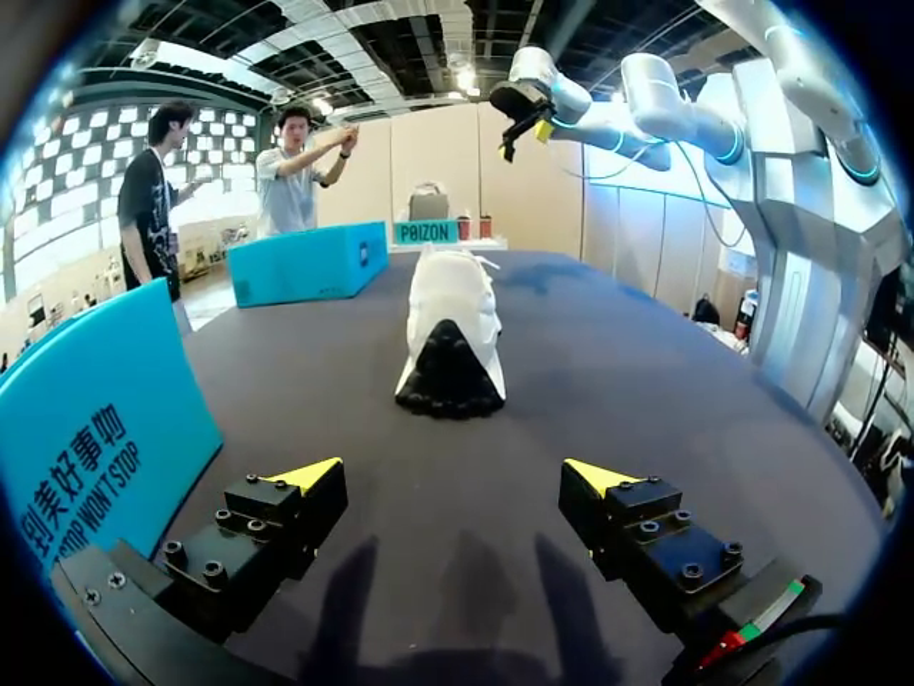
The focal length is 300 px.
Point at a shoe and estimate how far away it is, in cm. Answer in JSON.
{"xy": [452, 378], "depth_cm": 21.9}
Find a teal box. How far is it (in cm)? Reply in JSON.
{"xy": [329, 263], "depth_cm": 52.8}
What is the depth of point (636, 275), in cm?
223.8
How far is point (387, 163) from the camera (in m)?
2.23
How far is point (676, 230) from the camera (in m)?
1.95
